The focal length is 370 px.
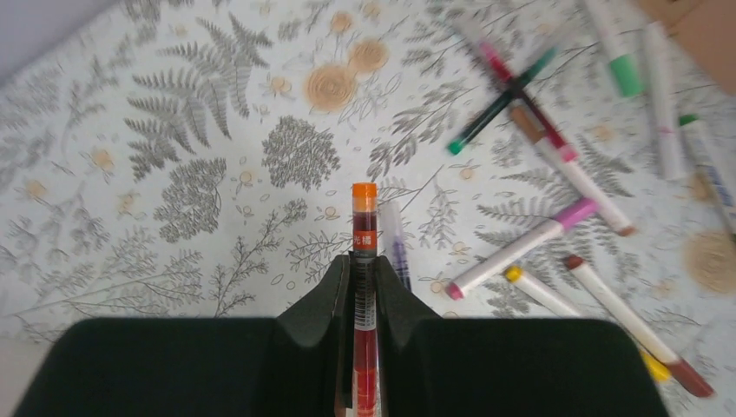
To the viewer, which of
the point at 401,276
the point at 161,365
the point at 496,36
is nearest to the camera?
the point at 161,365

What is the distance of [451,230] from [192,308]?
20.3 centimetres

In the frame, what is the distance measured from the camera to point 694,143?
10.74 inches

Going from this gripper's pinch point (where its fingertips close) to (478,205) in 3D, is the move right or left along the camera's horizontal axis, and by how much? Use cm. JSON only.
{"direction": "right", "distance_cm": 8.4}

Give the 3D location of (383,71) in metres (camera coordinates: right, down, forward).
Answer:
(0.011, -0.113, 0.299)

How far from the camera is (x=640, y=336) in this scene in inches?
10.07

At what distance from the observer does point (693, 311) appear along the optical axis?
10.33 inches

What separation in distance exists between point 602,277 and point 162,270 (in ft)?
1.074

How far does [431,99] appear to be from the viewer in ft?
0.965

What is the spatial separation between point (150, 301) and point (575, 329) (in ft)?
1.028

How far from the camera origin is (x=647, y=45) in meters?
0.287

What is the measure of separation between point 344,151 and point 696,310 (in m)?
0.279

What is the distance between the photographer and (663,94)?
0.277 meters

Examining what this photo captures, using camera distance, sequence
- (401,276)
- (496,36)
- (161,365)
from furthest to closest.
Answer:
(496,36)
(401,276)
(161,365)

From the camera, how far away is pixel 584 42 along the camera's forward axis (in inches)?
11.64

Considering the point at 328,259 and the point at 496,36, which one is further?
the point at 496,36

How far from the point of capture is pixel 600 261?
27.0 centimetres

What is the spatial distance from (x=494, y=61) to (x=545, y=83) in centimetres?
4.7

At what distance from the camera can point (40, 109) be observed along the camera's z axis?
0.308m

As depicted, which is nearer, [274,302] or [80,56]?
[274,302]

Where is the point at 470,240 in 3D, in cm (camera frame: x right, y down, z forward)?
(7.5, 2.0, 27.7)

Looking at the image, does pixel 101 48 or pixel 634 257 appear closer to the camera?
pixel 634 257

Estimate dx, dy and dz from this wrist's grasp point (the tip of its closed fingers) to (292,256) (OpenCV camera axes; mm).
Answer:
(-56, 14, 131)

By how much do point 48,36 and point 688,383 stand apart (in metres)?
0.552

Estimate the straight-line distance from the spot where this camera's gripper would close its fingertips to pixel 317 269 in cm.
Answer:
13.6

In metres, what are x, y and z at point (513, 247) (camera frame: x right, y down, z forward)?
(0.103, 0.025, 0.267)

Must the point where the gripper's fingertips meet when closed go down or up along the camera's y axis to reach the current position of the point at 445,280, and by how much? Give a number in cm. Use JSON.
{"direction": "down", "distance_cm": 3.1}
